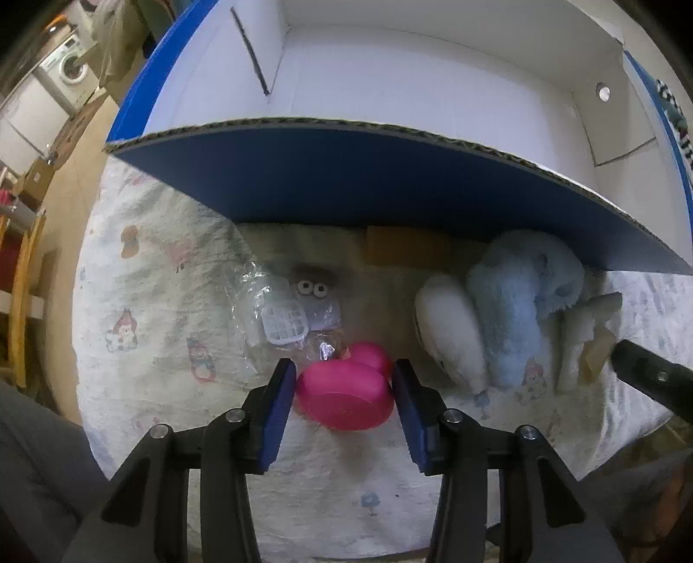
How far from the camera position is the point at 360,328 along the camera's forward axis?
0.144 meters

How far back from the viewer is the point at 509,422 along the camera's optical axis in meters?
0.129

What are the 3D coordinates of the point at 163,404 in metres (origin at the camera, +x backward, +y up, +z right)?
(-0.127, -0.067, -0.111)

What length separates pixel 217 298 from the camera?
143 millimetres

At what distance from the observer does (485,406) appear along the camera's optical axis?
0.133m

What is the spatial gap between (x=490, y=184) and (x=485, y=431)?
77 millimetres

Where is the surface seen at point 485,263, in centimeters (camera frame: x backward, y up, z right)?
(-10.2, 1.3, 6.0)

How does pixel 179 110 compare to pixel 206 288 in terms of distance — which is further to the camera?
pixel 206 288

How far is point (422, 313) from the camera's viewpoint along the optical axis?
4.13 inches

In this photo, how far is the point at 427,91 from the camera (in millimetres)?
159

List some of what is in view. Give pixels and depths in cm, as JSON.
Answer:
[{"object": "light blue fluffy plush", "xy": [519, 307], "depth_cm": 8.8}, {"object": "white plush", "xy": [451, 333], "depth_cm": 9.8}, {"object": "pink rubber duck", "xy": [347, 396], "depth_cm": 9.3}]

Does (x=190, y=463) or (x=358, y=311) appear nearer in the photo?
(x=190, y=463)

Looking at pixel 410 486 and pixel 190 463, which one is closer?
pixel 190 463

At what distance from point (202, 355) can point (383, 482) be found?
0.415ft

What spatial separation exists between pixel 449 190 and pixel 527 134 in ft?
0.601

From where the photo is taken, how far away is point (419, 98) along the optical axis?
0.160 metres

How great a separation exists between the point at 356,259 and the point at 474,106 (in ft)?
0.546

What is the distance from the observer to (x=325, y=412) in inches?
4.03
